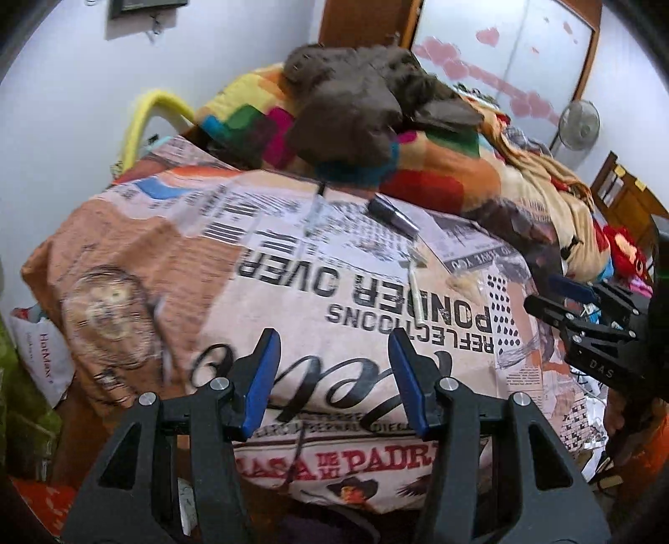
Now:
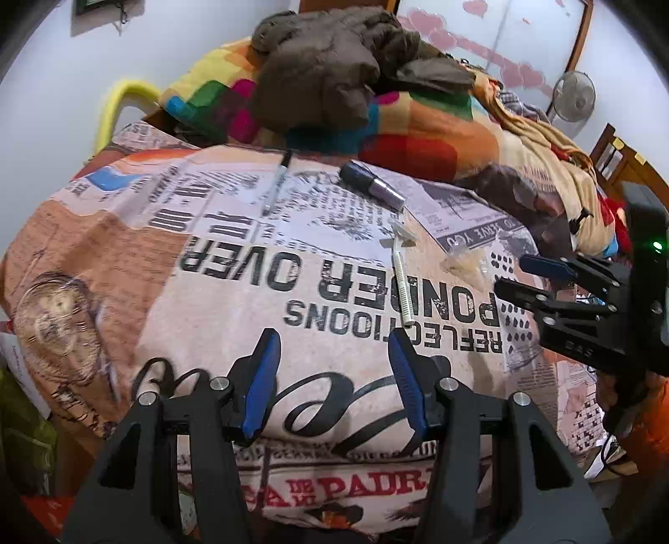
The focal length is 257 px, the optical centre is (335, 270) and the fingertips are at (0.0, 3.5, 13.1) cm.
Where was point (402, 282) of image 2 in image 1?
[416, 294]
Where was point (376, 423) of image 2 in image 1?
[395, 398]
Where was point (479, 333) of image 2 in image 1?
[475, 337]
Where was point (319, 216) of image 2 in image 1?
[351, 240]
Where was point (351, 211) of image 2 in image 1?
[377, 237]
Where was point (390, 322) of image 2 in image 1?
[406, 324]
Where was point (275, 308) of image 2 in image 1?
[319, 309]
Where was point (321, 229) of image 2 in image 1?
[353, 250]
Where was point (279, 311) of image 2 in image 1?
[323, 311]
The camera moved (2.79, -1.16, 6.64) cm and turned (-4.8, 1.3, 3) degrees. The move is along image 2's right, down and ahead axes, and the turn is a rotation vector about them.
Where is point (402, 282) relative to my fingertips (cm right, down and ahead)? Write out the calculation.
Match in image 1: (416, 294)
Lens distortion: too large to triangulate
Estimated depth ≈ 23.2 cm
Right of the camera ≈ 6.2 cm
Down from the camera ≈ 1.1 cm
From the fingertips = (right, down, depth) - fingertips = (6.2, 1.1, 23.2) - (0.0, 3.5, 13.1) = (6.2, -2.4, 10.1) cm
Between the fingers? no
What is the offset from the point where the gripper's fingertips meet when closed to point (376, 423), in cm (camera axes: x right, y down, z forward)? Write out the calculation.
Match in image 1: (395, 398)
Lens distortion: too large to triangulate
Estimated depth ≈ 16.2 cm
Right of the camera ≈ 3.0 cm
Down from the camera ≈ 11.1 cm
From the fingertips = (right, down, depth) - fingertips = (3.0, 11.1, 16.2) - (0.0, 3.5, 13.1) = (3.0, 7.6, 3.1) cm
Between the fingers? no
